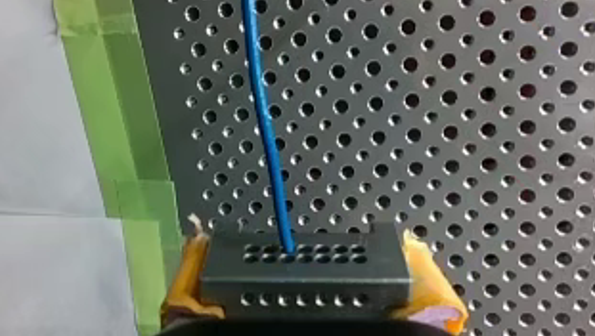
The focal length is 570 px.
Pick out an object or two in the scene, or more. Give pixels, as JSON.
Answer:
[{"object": "dark grey connector", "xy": [305, 270]}, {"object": "blue cable", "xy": [266, 113]}]

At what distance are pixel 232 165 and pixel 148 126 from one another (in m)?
0.057

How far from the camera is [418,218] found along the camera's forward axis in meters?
0.344

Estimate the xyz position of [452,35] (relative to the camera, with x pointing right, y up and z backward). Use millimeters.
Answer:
(82, 71, -308)

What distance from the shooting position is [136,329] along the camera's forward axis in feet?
1.347

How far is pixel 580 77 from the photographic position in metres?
0.303

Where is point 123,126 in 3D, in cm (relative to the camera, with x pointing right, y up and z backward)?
(-10.9, 2.6, -36.1)

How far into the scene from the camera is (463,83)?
31.6 centimetres

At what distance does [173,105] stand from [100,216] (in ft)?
0.317

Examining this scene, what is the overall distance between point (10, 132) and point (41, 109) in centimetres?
3.0

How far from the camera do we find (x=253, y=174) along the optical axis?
1.178 feet

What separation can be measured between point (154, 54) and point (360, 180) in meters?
0.144

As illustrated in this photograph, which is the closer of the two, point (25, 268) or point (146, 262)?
point (146, 262)

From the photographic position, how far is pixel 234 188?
36.0 centimetres

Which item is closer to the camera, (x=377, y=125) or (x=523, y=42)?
(x=523, y=42)

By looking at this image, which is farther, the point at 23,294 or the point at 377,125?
the point at 23,294

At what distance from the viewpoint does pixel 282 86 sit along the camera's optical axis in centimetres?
33.4

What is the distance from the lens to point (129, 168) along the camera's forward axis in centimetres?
36.9
